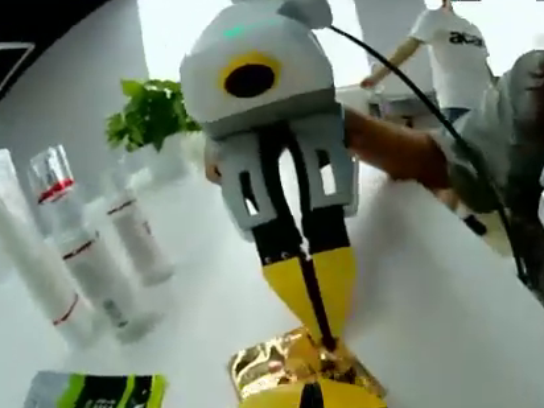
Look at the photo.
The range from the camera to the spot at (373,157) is 0.313 meters.
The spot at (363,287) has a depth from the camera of 0.180 meters.
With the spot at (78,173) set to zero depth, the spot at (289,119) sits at -2.342 meters.
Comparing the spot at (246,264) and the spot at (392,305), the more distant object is the spot at (246,264).
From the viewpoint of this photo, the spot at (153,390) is 0.138 meters away.
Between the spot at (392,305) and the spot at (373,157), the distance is 0.202 meters.
